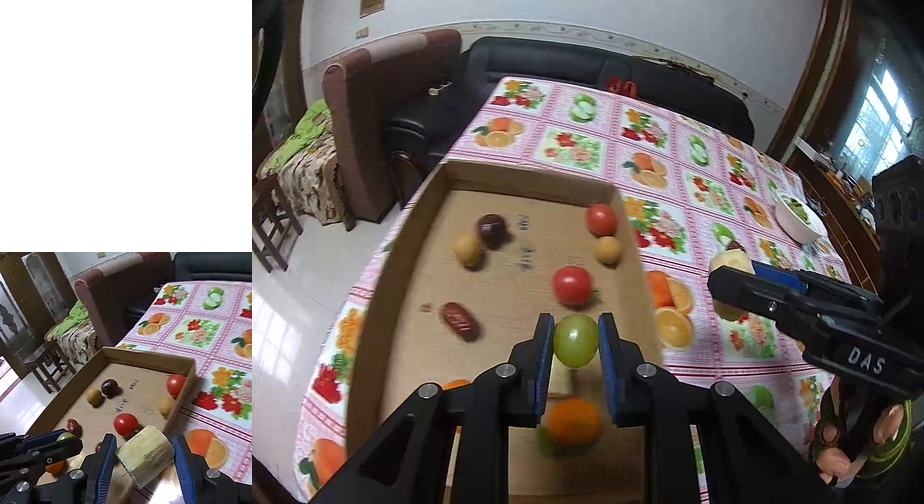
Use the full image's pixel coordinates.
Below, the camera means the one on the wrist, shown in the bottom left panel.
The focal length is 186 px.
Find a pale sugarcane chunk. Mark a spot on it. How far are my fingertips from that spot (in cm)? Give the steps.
Where the fingertips would meet: pixel (144, 442), depth ≈ 12.9 cm
Pale sugarcane chunk: pixel (146, 459), depth ≈ 10.4 cm
Ahead = object depth - fingertip depth = 10.4 - 12.9 = -2.5 cm
Right of the fingertips ≈ 0.1 cm
Down from the fingertips ≈ 0.3 cm
Total distance = sqrt(ahead^2 + right^2 + down^2) = sqrt((-2.5)^2 + 0.1^2 + 0.3^2) = 2.5 cm
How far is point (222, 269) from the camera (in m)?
1.091
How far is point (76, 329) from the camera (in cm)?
187.8
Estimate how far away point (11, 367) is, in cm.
243.2
